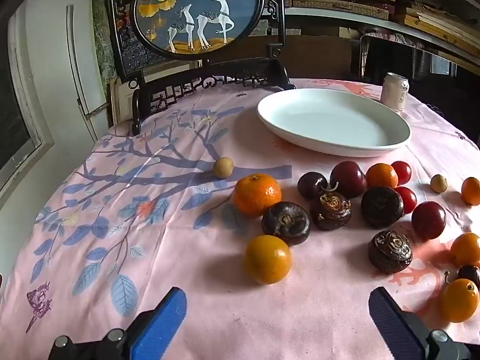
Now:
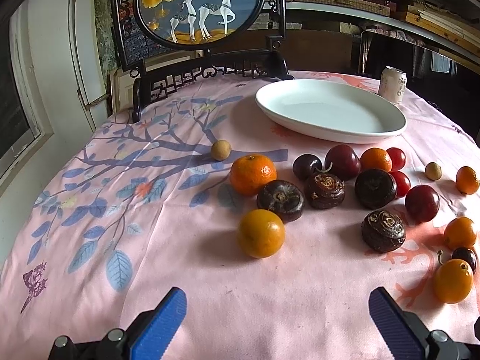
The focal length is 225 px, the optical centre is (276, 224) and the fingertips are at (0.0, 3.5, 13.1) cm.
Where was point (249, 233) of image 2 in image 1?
[256, 260]
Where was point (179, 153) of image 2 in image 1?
[180, 169]
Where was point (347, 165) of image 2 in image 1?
[353, 182]
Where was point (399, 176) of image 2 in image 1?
[405, 192]
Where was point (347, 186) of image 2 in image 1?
[353, 204]
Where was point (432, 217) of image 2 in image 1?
[438, 234]
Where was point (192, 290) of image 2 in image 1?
[200, 317]
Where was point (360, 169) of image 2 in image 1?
[366, 186]
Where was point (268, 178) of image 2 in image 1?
[272, 200]
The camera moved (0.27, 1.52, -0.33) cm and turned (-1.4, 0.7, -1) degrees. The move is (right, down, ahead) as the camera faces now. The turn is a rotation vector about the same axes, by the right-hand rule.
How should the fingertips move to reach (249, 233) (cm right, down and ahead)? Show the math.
Same point in image 1: (256, 260)
Lens distortion: small
Corrected for the turn = (256, 260) rotated by (1.4, -0.7, 1) degrees = (253, 254)
Shift in y = 254 − 233 = 21 px
Pixels from centre = 254 − 224 = 30 px
Depth = (focal length × move down − pixels from centre × move ahead) ÷ shift = (225 × 1.52 − 30 × (-0.33)) ÷ 21 = (342 − (-9.9)) ÷ 21 = 351.9 ÷ 21 = 16.8 cm
Right of the camera = (x − centre x) × depth ÷ focal length = (249 − 276) × 16.8 ÷ 225 = -2.0 cm
Down from the camera = (y − centre y) × depth ÷ focal length = (233 − 224) × 16.8 ÷ 225 = 0.7 cm
Offset = (right, down, depth) − fingertips = (-2.0, 0.7, 16.8) − (0.0, 3.5, 13.1) = (-2.0, -2.8, 3.7) cm
Between the fingers? no
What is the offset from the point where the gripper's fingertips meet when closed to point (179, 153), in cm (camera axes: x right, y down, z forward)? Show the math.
Same point in image 1: (180, 169)
Lens distortion: too large to triangulate
Depth by eye ≈ 27.7 cm
Right of the camera ≈ -13.4 cm
Down from the camera ≈ -9.8 cm
Offset = (right, down, depth) − fingertips = (-13.4, -9.8, 27.7) − (0.0, 3.5, 13.1) = (-13.4, -13.3, 14.6) cm
Between the fingers? no
